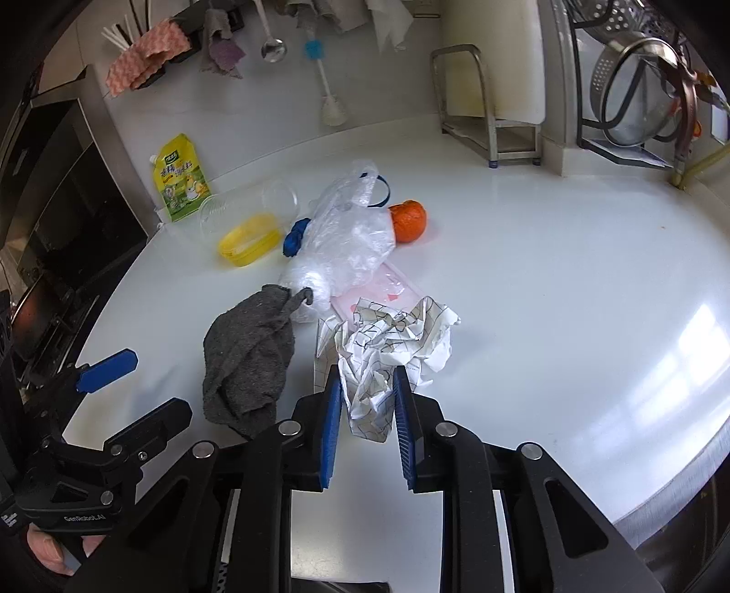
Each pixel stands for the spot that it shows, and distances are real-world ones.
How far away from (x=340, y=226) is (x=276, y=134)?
424mm

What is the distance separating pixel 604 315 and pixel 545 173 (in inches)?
9.31

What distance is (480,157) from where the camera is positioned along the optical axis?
0.33m

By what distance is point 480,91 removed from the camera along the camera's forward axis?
246 mm

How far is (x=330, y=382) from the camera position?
0.343 feet

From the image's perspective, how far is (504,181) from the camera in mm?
270

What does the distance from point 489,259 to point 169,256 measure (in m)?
0.45

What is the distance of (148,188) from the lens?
0.47 metres

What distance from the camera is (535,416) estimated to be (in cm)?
11.5

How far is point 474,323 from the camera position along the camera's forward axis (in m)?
0.16

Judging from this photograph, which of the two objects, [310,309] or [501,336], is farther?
[310,309]

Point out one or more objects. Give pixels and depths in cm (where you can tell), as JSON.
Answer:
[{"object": "yellow lid", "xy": [249, 240], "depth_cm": 27.1}, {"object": "blue knotted scrap", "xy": [294, 240]}, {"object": "clear plastic bag", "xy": [347, 237]}, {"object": "pink flat packet", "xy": [388, 288], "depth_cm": 19.3}, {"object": "clear cup", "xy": [249, 205]}, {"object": "crumpled checked paper", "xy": [393, 342], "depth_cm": 12.1}]

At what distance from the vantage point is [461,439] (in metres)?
0.07

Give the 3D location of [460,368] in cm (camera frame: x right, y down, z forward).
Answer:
(5.1, 3.1, 14.4)

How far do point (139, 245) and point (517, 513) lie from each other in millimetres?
747

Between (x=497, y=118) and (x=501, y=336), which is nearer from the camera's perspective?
(x=501, y=336)

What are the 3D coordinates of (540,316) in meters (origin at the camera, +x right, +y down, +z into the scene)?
(0.108, 0.003, 0.151)

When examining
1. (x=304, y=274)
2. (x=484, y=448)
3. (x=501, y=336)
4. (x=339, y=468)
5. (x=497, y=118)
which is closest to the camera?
(x=484, y=448)
